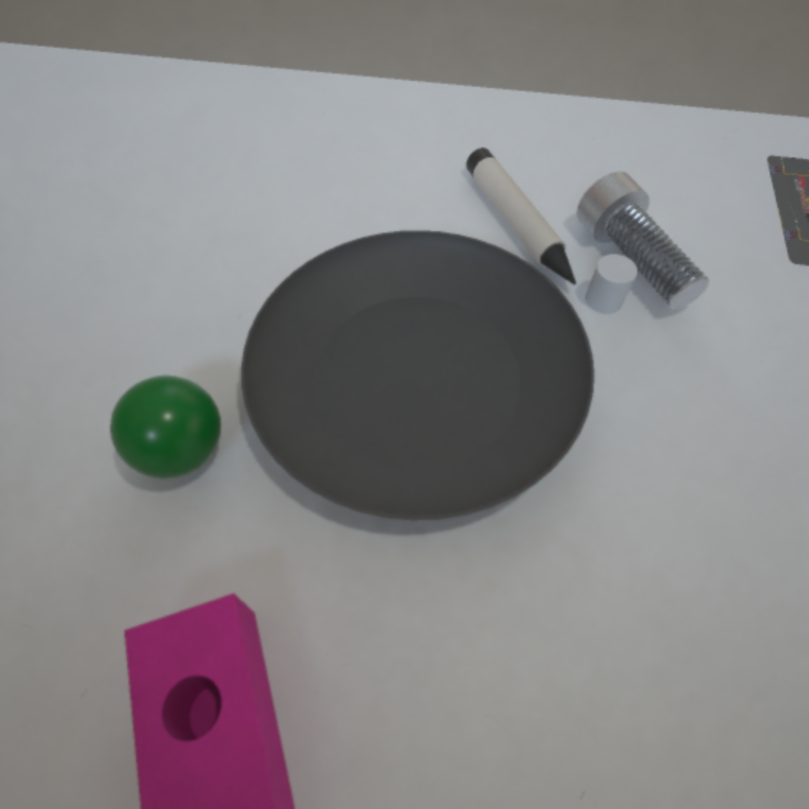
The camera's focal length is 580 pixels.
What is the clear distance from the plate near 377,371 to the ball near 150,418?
around 10 mm
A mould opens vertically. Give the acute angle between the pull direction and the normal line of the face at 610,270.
around 1°
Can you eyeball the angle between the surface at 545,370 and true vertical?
around 64°
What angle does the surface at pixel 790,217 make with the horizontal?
around 0°
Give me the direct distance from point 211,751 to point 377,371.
around 153 mm
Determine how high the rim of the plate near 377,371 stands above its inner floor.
around 17 mm
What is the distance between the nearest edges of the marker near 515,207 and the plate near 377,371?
around 18 mm
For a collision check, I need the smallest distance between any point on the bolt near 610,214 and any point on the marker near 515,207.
around 16 mm
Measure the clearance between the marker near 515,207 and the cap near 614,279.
around 6 mm
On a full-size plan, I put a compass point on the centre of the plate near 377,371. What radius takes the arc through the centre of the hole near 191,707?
around 148 mm
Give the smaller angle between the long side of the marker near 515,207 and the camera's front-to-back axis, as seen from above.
around 23°
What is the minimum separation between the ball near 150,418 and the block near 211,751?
around 54 mm
